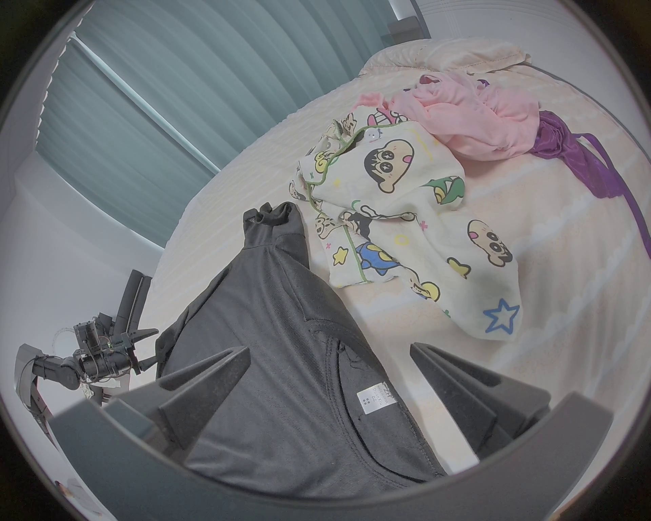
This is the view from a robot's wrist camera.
Estimate, in the real 3D scene, the distance from point column 400, row 226 to point column 410, row 287. 5 centimetres
Point column 400, row 226: more than 22 centimetres from the lens or not? True or false? false
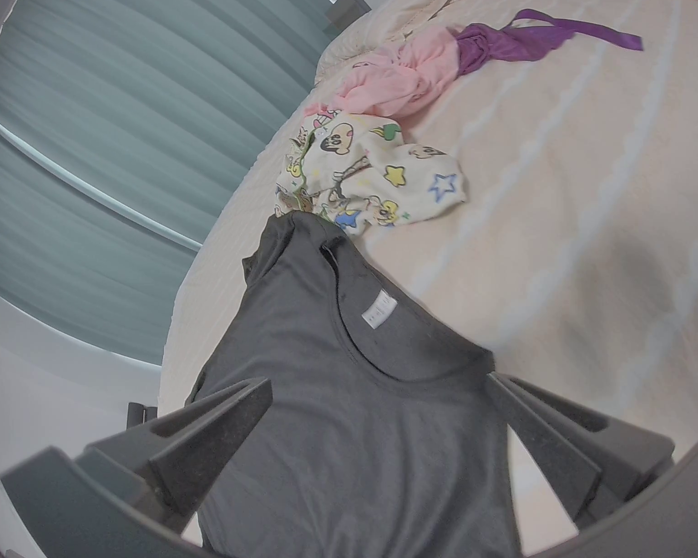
Estimate, in the real 3D scene, the distance from point column 313, row 471 to point column 301, row 346. 13 centimetres
Point column 313, row 471: more than 40 centimetres from the lens or not? True or false? false
